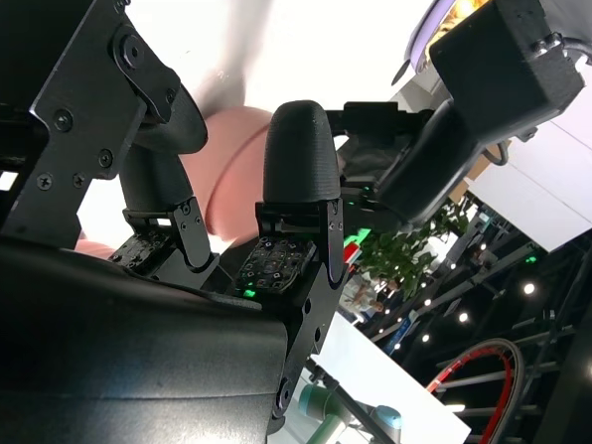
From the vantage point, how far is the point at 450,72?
190 millimetres

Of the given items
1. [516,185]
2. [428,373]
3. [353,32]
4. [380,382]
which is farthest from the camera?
[428,373]

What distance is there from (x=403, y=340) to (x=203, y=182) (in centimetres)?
589.4

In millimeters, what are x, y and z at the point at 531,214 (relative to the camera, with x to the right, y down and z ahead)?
(1472, -50, 2419)

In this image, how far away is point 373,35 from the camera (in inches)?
21.47

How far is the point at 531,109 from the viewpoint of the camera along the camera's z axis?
6.95 inches

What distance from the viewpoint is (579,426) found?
10.248 feet

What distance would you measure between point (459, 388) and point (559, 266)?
1960mm

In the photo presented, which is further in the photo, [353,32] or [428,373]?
[428,373]

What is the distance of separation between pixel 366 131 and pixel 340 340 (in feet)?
6.286

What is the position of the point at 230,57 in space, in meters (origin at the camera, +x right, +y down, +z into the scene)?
(-0.052, -0.131, 0.309)

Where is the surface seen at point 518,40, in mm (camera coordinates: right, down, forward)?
(99, -81, 172)

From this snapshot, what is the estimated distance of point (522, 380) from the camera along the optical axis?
4.045 m

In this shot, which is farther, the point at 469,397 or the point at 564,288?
the point at 469,397

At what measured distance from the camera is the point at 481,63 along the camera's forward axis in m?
0.182

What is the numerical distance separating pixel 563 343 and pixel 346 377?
3157 mm

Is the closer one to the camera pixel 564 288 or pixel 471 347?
pixel 564 288

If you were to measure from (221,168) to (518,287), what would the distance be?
5294 mm

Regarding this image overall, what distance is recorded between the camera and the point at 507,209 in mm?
2517

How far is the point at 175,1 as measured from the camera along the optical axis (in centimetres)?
22.7

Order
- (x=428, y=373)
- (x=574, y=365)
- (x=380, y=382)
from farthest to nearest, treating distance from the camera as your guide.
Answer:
1. (x=428, y=373)
2. (x=574, y=365)
3. (x=380, y=382)

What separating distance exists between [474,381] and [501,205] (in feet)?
10.364

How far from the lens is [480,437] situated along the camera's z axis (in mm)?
4309
